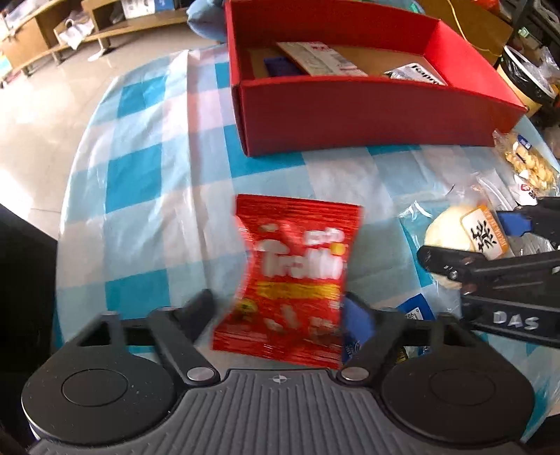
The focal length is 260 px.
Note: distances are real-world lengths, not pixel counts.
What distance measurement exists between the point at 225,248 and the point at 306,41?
0.264m

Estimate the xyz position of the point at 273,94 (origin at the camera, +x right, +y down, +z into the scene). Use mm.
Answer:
(-3, -83, 137)

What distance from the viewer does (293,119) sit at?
0.525ft

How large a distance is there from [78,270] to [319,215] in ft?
0.614

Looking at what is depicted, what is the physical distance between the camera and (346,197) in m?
0.182

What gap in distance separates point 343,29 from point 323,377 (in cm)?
34.3

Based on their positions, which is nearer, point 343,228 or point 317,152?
point 343,228

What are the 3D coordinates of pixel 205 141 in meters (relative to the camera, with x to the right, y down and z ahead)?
(-0.060, -0.077, 0.197)

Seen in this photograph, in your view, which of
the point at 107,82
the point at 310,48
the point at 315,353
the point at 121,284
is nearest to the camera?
the point at 315,353

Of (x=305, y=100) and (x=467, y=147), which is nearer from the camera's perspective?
(x=305, y=100)

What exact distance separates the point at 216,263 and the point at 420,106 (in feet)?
0.607

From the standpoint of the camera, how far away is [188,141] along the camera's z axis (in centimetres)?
19.7

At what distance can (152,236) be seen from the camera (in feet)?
0.561

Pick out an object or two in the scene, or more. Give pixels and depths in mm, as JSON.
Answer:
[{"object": "red box", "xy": [350, 116], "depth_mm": 163}, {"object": "red snack bag", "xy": [294, 280], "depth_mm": 141}]

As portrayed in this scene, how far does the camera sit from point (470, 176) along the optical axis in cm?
19.4

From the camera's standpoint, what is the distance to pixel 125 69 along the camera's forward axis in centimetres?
65.5

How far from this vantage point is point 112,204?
180 mm

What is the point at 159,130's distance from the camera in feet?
0.665
